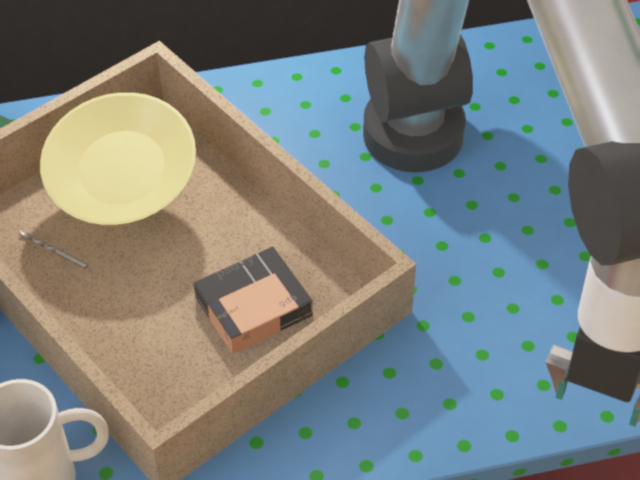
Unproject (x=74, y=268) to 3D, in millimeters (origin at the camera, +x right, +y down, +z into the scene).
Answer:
(-243, 28, 1314)

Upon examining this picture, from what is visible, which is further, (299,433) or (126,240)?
(126,240)

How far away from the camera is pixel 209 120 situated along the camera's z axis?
1391 mm

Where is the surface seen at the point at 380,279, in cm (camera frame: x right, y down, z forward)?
(5.5, 3.6, 121.3)

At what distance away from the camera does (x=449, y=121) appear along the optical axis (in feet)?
4.577

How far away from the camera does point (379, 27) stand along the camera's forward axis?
5.650 ft

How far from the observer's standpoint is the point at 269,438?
3.917 feet

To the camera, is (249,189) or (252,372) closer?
(252,372)

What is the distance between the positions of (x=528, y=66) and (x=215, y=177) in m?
0.384

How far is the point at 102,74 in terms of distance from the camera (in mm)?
1384

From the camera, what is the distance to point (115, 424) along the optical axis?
115.9 centimetres

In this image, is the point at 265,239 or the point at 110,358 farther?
the point at 265,239

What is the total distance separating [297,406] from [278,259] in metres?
0.153

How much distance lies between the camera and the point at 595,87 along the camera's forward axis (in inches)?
35.30

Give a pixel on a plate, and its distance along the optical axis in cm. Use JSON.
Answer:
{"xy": [117, 158], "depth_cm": 132.5}

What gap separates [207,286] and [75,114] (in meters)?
0.229

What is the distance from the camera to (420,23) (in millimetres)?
1232

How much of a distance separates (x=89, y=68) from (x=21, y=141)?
336 millimetres
